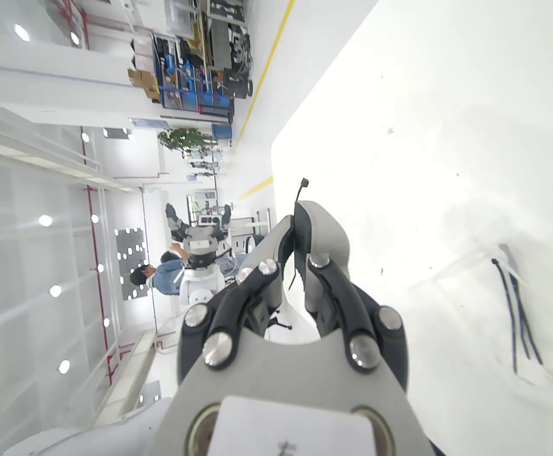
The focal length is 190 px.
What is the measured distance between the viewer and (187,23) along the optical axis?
3.021 metres

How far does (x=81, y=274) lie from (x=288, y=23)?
7.240 metres

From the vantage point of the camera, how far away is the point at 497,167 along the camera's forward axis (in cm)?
17.0

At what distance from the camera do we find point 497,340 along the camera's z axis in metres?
0.177

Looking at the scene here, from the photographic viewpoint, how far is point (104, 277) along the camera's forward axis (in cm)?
570.5

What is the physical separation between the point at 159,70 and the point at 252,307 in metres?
5.429

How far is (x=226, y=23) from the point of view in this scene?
10.241 feet

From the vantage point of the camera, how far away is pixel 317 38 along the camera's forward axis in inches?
61.47

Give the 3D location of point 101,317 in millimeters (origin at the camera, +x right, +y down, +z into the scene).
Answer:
(-5383, 2931, 5410)

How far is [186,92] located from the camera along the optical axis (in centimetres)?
403.8

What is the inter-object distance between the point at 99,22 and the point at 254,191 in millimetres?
5672

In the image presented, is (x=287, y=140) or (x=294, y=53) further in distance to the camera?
(x=294, y=53)

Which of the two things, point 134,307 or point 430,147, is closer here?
point 430,147

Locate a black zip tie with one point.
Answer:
[300, 192]

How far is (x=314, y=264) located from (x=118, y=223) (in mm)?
8032

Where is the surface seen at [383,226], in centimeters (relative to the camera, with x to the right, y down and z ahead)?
(13.4, 1.9, 28.4)

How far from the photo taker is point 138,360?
529.4 cm

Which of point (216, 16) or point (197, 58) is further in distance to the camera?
point (197, 58)
